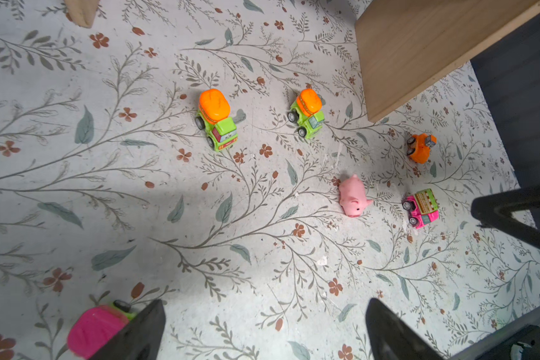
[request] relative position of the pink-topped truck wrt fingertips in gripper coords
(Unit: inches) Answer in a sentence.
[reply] The move is 4.1 inches left, 1.8 inches down and 0.9 inches forward.
